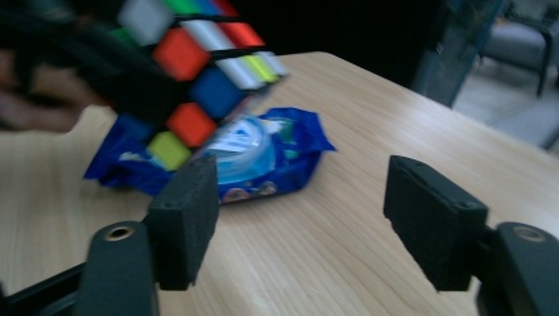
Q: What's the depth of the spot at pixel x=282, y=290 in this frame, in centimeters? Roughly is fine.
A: Its depth is about 19 centimeters.
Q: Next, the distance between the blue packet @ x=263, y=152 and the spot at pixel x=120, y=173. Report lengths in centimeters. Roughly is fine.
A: roughly 12 centimeters
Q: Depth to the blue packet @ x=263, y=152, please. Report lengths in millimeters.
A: 271 millimeters, roughly.
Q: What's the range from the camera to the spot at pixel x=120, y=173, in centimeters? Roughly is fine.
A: The spot at pixel x=120, y=173 sits about 23 centimeters away.
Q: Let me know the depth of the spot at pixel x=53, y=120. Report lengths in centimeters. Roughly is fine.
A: I'd say 17 centimeters.
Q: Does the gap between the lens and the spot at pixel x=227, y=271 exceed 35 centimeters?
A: no
